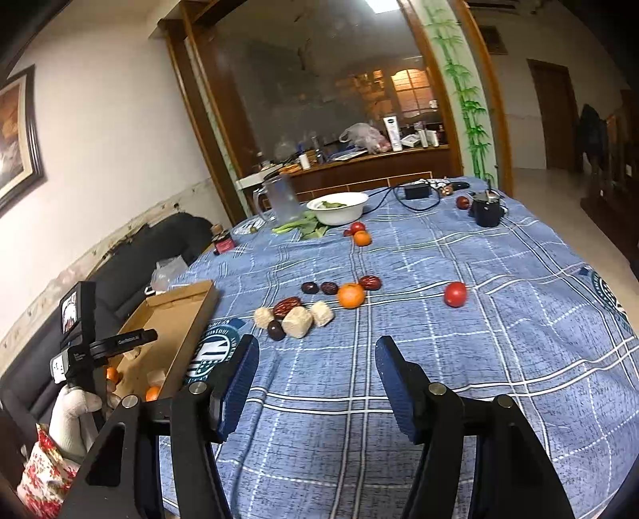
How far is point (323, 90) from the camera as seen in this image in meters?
1.012

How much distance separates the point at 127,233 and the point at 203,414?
1.627 metres

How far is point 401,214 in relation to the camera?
528 millimetres

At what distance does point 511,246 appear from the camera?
0.302 metres

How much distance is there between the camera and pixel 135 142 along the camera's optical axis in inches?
44.84

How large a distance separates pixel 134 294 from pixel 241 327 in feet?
3.498

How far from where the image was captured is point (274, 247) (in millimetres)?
578

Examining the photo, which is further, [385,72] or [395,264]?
[385,72]

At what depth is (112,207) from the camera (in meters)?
1.084

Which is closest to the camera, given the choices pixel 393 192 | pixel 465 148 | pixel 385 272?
pixel 385 272

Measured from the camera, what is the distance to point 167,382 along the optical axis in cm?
25.4

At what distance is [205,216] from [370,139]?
4.319ft

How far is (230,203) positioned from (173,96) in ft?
3.567

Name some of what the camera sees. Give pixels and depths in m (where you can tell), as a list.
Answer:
- dark plum (276, 330): 0.304 m
- white bowl (338, 208)
- clear pitcher (282, 200)
- black mug (487, 212): 0.360 m
- box (192, 315)
- red fruit (455, 294): 0.248 m

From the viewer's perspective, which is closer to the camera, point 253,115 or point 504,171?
point 504,171

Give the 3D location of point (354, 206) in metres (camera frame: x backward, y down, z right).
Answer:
(-0.533, -0.155, 0.086)

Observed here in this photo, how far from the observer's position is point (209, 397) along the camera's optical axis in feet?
0.228

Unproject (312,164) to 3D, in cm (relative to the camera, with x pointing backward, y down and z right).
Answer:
(-119.7, -58.2, -1.5)
